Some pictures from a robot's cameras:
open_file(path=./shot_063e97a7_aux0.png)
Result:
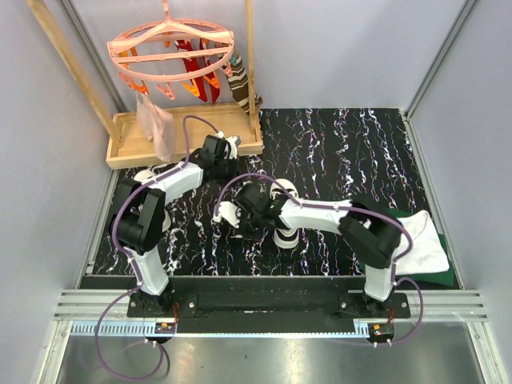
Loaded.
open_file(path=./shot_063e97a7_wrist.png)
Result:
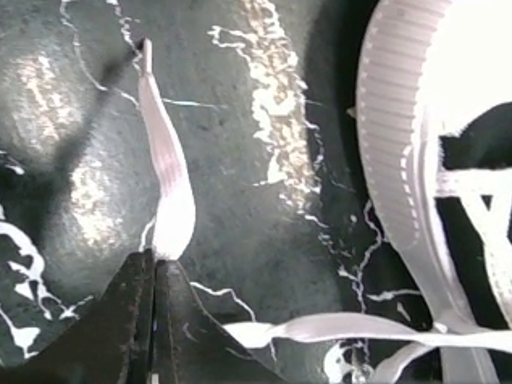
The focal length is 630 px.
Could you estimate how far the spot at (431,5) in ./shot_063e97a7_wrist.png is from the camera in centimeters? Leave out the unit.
19.5

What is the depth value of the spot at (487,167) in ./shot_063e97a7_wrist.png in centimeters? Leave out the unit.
20.6

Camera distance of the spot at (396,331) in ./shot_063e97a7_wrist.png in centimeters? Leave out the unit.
25.0

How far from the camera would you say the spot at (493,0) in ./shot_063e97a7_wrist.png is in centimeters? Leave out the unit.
19.7

